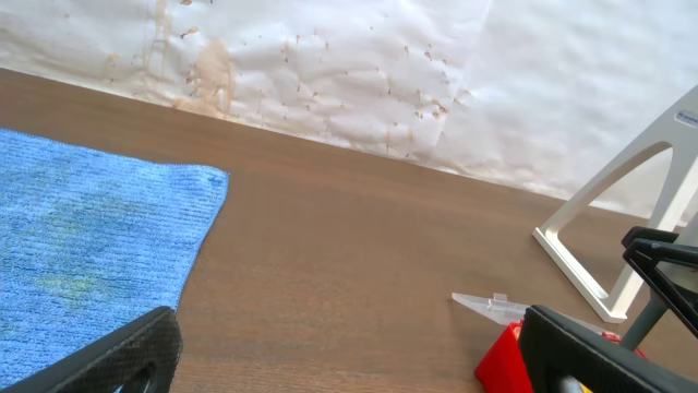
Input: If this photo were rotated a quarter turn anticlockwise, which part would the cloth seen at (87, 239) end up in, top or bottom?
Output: bottom
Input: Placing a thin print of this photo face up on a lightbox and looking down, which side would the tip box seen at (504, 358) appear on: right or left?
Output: right
